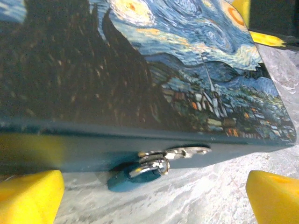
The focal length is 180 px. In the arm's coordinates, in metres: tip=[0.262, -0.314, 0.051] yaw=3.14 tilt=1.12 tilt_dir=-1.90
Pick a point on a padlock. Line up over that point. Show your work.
Padlock: at (133, 175)
Going straight down, the gripper lands at: (152, 179)
Error right in the image: about -0.009 m
Error up in the image: about 0.001 m
Image right, in the arm's axes = (cos(yaw), sin(yaw)) = (cos(3.14), sin(3.14)) = (-1.000, 0.002)
Image up, in the arm's axes = (-sin(yaw), cos(yaw)) = (-0.002, -1.000)
Move = error right * image right + error up * image up = -0.009 * (-1.000, 0.002) + 0.001 * (-0.002, -1.000) = (0.009, -0.001) m
New position = tip + move = (0.262, -0.314) + (0.009, -0.001) = (0.271, -0.315) m
Length of the move = sqrt(0.009^2 + (-0.001)^2) = 0.009 m
Lined up already (within 0.02 m)? 0.009 < 0.02, so yes
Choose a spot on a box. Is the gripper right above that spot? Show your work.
Box: at (187, 93)
Going straight down, the gripper lands at: (152, 179)
Error right in the image: about -0.006 m, ignoring height (the point only appears right of the landing spot because of the viewpoint)
Error up in the image: about 0.028 m
Image right, in the arm's axes = (cos(yaw), sin(yaw)) = (cos(3.14), sin(3.14)) = (-1.000, 0.002)
Image up, in the arm's axes = (-sin(yaw), cos(yaw)) = (-0.002, -1.000)
Move = error right * image right + error up * image up = -0.006 * (-1.000, 0.002) + 0.028 * (-0.002, -1.000) = (0.006, -0.028) m
New position = tip + move = (0.262, -0.314) + (0.006, -0.028) = (0.268, -0.342) m
Length of the move = sqrt(0.006^2 + (-0.028)^2) = 0.029 m
Lined up (within 0.02 m)? 0.029 >= 0.02, so no
